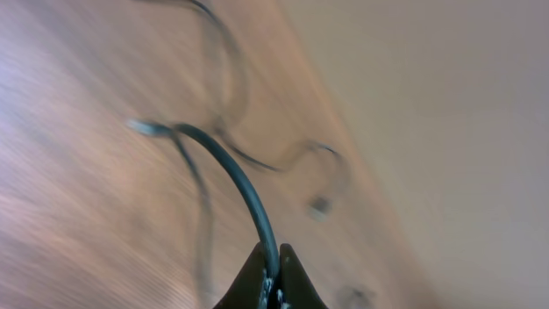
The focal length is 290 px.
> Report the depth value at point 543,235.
45.4 cm.
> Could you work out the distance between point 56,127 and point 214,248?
They're about 16.9 cm apart.
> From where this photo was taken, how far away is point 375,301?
It's roughly 49.3 cm from the lens.
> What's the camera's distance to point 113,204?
Depth: 22.4 cm.
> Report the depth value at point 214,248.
The camera is 28.3 cm from point 214,248.
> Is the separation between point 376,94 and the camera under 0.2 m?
No
